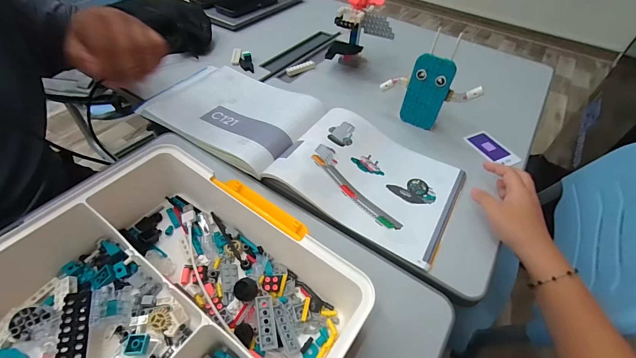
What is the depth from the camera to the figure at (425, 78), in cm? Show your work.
Edge pixels: (380, 89), (463, 33)
Real size across the view ≈ 16.5 cm
Size in the image = √((463 − 380)² + (89 − 33)²) = 100 px
Focal length ≈ 300 px
Depth = focal length × real size ÷ size in the image = 300 × 16.5 ÷ 100 = 49.5 cm
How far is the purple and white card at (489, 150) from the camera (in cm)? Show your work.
Edge pixels: (472, 134), (512, 165)
Real size across the view ≈ 8.7 cm
Size in the image = √((512 − 472)² + (165 − 134)²) = 51 px
Depth = focal length × real size ÷ size in the image = 300 × 8.7 ÷ 51 = 51.2 cm
